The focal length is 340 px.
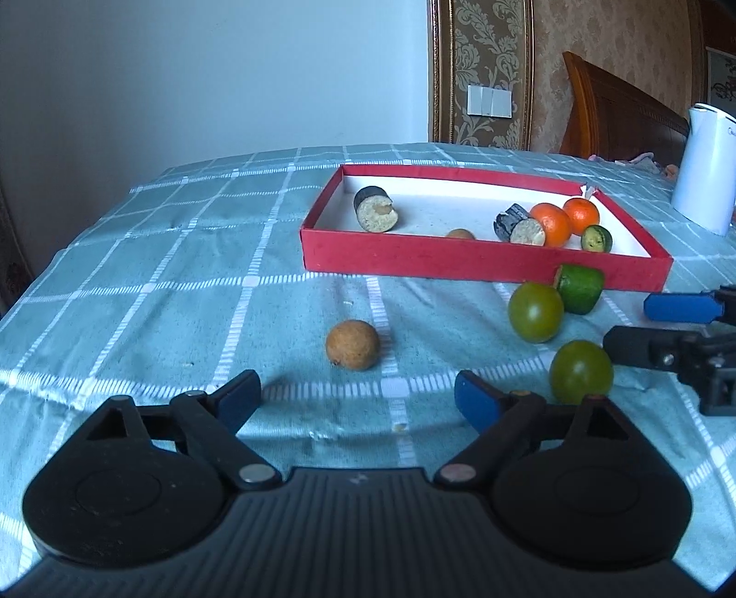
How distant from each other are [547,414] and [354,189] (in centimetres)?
34.8

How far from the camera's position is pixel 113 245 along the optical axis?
0.312 m

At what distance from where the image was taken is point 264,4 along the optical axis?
0.599m

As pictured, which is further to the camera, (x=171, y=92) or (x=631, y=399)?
(x=171, y=92)

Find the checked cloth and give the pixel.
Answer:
(184,277)

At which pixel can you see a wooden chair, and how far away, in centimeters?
[617, 117], 100.9 centimeters

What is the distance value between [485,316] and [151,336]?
0.710 feet

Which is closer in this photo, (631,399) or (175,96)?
(631,399)

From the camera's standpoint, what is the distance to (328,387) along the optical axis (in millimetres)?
165

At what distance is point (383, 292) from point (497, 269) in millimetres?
82

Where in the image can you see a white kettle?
(707,170)

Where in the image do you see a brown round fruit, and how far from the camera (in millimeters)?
(353, 345), 164 millimeters

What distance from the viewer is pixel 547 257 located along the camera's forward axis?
8.36 inches

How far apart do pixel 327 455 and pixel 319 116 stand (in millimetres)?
862

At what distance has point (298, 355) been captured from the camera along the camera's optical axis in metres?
0.184

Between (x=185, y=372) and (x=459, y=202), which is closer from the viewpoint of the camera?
(x=185, y=372)

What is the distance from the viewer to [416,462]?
12.7 cm

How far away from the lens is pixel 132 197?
467mm

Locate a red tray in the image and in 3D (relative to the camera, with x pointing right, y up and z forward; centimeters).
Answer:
(483, 264), at (8.5, 1.8, 22.6)

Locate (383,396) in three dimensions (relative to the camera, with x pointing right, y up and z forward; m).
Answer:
(0.012, -0.051, 0.160)

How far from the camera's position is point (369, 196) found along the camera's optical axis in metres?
0.283

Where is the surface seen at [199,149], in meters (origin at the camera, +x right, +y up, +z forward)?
(-0.402, 0.356, 0.748)

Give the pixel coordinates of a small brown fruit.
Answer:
(459, 234)
